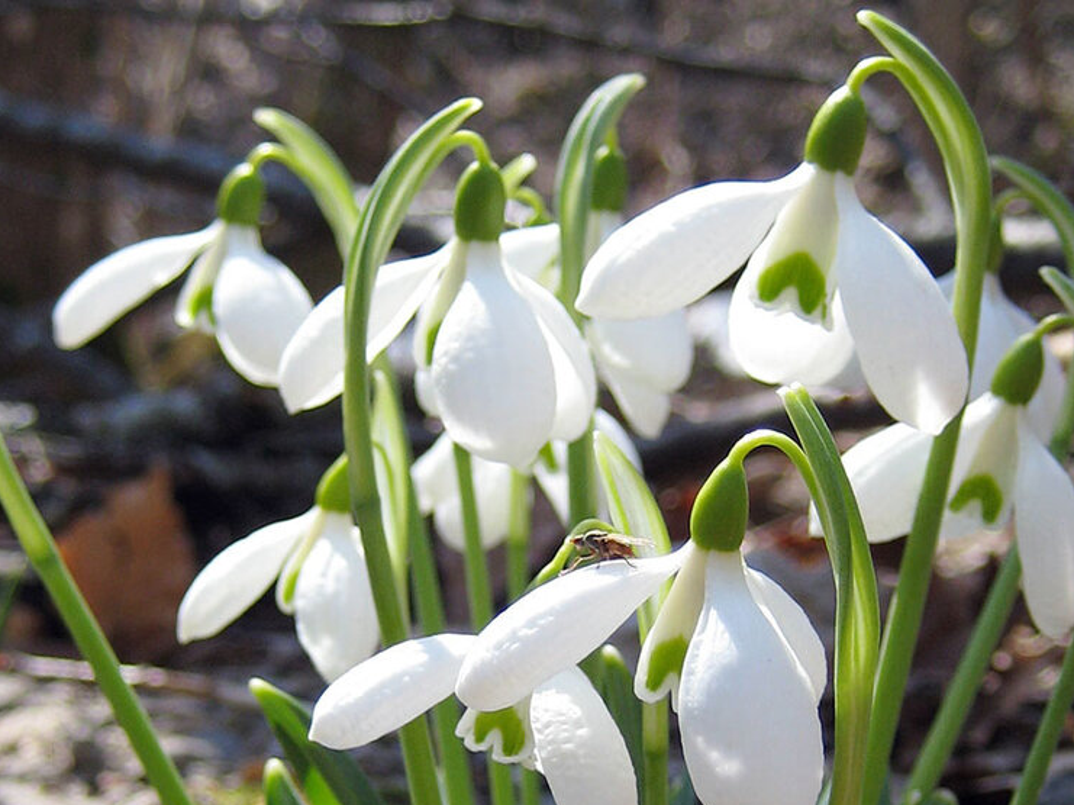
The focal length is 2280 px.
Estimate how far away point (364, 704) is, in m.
0.176
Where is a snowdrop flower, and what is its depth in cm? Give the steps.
Pixel: (796, 277)
Endpoints: (639, 215), (960, 344)
Apparent size = √((960 - 639)² + (344 - 215)²) = 346 px
Actual size ≈ 2.8 cm
Distance from the camera = focal length · actual size / apparent size = 2280 · 2.8 / 346 = 18.5 cm
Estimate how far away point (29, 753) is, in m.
0.308
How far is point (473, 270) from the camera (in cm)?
19.7
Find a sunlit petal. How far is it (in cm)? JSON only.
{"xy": [748, 717], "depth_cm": 16.7}
